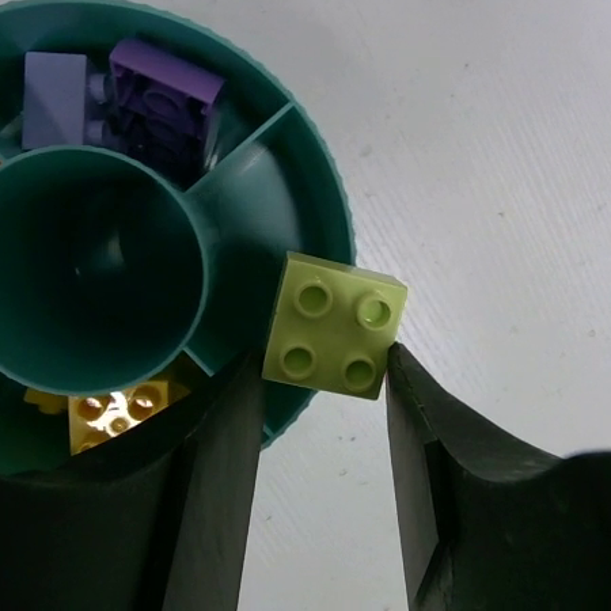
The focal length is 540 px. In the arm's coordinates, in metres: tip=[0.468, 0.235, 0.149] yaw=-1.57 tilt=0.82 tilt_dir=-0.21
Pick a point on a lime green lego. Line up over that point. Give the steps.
Lime green lego: pixel (331, 323)
Where the gripper would land: (326, 358)
Gap right in the picture ≈ -0.001 m
Gap up in the picture ≈ 0.012 m
Picture right, in the arm's axes = (cos(yaw), sin(yaw)) = (cos(-1.57), sin(-1.57)) = (0.001, -1.000)
Picture up, in the arm's axes = (-sin(yaw), cos(yaw)) = (1.000, 0.001)
Move = gap right × picture right + gap up × picture up = -0.001 × (0.001, -1.000) + 0.012 × (1.000, 0.001) = (0.012, 0.001) m
New position = tip + move = (0.468, 0.235) + (0.012, 0.001) = (0.480, 0.236) m
Distance to move = √(0.012² + 0.001²) = 0.012 m
Lined up already (within 0.02 m)? 0.012 < 0.02, so yes
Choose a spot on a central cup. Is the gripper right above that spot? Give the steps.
Central cup: pixel (72, 265)
Where the gripper would land: (326, 358)
Gap right in the picture ≈ -0.084 m
Gap up in the picture ≈ 0.026 m
Picture right, in the arm's axes = (cos(yaw), sin(yaw)) = (cos(-1.57), sin(-1.57)) = (0.001, -1.000)
Picture up, in the arm's axes = (-sin(yaw), cos(yaw)) = (1.000, 0.001)
Move = gap right × picture right + gap up × picture up = -0.084 × (0.001, -1.000) + 0.026 × (1.000, 0.001) = (0.026, 0.084) m
New position = tip + move = (0.468, 0.235) + (0.026, 0.084) = (0.494, 0.319) m
Distance to move = √(0.026² + 0.084²) = 0.088 m
Lined up (within 0.02 m)? 0.088 ≥ 0.02, so no
